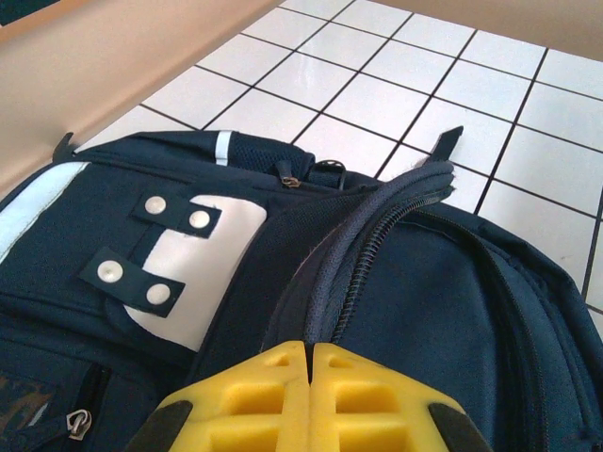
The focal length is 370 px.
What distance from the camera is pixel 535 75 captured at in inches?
19.03

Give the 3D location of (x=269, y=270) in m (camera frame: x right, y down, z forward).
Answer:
(-0.018, 0.025, 0.220)

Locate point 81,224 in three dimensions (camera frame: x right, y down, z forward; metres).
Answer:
(-0.157, -0.003, 0.267)

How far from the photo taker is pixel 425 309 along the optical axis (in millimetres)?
217

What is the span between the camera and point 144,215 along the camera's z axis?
0.266 m

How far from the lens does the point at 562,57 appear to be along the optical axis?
0.506 m

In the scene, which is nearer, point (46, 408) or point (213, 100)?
point (46, 408)

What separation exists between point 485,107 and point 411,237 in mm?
295

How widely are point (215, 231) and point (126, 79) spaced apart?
0.324 m

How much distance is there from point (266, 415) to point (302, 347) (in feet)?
0.089

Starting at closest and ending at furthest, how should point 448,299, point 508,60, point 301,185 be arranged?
point 448,299
point 301,185
point 508,60

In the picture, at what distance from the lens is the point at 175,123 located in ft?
1.413

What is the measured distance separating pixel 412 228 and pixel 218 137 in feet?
0.592

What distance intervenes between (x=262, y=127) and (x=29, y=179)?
23.1 centimetres

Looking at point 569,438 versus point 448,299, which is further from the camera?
point 448,299

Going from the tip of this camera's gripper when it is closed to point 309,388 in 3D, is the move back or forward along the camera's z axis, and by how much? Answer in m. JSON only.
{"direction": "back", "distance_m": 0.023}

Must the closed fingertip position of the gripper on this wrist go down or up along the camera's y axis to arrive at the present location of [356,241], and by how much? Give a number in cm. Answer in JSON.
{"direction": "up", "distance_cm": 3.0}

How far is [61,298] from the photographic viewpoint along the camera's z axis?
22.8 cm

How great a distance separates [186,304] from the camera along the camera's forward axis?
8.92 inches

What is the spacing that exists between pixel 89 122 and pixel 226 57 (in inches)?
7.82

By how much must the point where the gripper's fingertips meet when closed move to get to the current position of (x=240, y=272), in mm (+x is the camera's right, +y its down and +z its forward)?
(-37, -8, 130)

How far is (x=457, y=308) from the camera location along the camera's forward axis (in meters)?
0.217

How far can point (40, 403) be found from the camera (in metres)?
0.191

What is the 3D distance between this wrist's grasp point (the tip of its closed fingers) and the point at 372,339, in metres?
0.121

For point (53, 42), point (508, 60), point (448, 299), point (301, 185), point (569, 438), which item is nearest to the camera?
point (569, 438)

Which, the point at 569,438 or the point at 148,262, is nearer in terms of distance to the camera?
the point at 569,438

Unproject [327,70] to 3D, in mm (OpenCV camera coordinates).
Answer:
(37, -210, 494)
